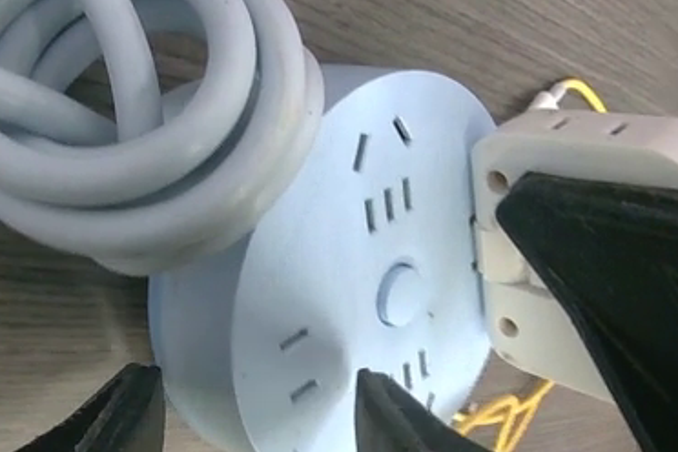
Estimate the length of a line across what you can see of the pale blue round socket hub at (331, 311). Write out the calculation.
Physical size ≈ 9.6 cm
Edge pixels: (220, 446), (492, 119)
Apparent size = √((492 − 220)² + (446 − 119)²) = 425 px
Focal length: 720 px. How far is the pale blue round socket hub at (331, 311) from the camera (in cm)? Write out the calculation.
Distance = focal length × physical size / apparent size = 720 × 9.6 / 425 = 16.3 cm
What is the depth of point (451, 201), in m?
0.16
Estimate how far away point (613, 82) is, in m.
0.26
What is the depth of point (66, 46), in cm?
12.1
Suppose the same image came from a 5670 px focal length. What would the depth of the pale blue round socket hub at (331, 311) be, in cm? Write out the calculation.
Distance = focal length × physical size / apparent size = 5670 × 9.6 / 425 = 128.1 cm
